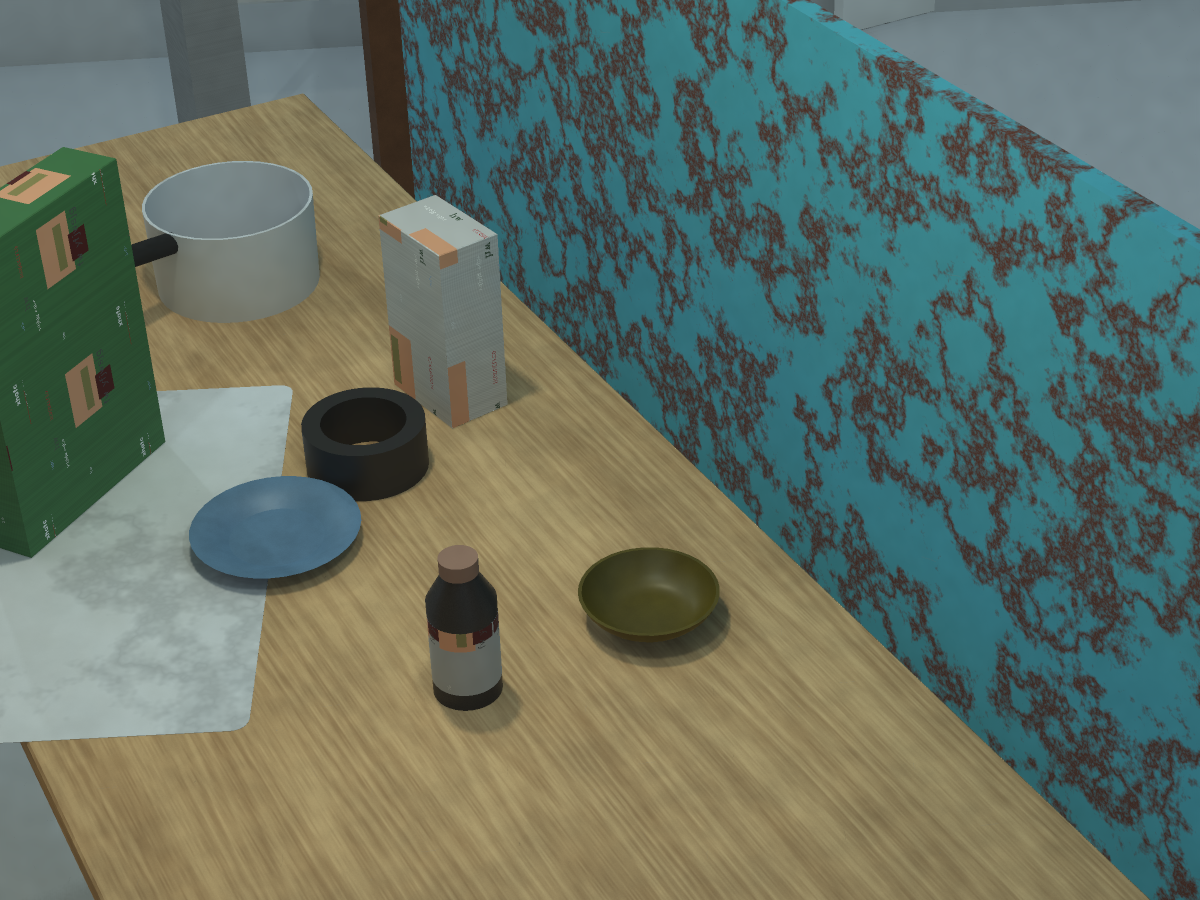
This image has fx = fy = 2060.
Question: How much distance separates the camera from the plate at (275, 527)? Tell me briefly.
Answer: Around 1.76 m.

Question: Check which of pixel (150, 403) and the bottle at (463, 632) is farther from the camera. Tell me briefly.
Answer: I'd go with pixel (150, 403).

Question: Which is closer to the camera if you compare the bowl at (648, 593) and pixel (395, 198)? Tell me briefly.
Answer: It's the bowl at (648, 593).

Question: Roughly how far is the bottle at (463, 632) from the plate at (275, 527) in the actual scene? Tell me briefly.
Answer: Just about 0.30 m.

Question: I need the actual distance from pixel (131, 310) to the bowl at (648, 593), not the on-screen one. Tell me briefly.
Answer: 0.52 m

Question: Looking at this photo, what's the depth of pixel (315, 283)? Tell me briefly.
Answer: It's 2.10 m away.

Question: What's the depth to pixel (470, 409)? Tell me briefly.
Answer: 1.89 m.

